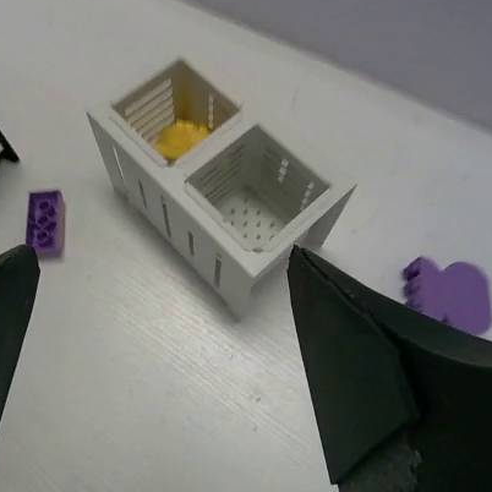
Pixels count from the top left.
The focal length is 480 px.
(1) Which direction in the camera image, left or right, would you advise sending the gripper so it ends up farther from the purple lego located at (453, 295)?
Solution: left
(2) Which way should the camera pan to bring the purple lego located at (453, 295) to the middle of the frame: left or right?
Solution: right
